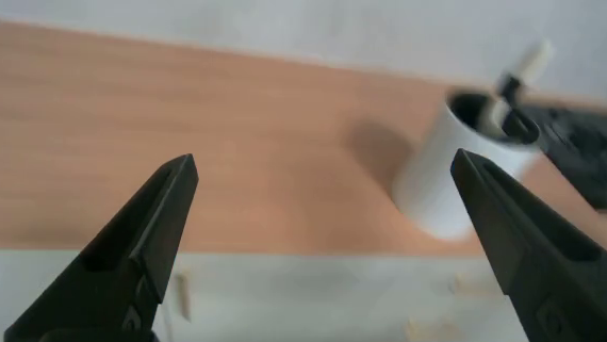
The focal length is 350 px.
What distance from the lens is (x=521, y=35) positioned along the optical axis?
919 mm

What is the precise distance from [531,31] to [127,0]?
3.254 ft

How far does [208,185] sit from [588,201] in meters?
0.824

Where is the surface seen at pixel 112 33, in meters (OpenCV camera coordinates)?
(-0.447, -0.321, 0.810)

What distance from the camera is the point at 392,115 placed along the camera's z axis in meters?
0.828

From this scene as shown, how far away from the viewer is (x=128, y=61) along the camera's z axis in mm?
758

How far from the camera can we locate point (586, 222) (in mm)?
723

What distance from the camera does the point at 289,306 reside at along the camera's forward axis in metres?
0.643

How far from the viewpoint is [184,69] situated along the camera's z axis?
30.70 inches

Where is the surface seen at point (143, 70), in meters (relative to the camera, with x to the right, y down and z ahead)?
(-0.344, -0.215, 0.746)

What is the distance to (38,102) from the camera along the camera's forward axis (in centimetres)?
61.6

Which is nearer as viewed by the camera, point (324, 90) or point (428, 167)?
point (428, 167)

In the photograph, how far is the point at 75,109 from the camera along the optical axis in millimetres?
622

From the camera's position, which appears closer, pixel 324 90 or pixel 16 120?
pixel 16 120

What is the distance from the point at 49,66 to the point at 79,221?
41.0 centimetres

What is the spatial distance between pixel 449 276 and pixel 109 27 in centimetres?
89.3

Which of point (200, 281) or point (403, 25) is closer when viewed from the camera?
point (200, 281)

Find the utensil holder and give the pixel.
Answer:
(445, 175)
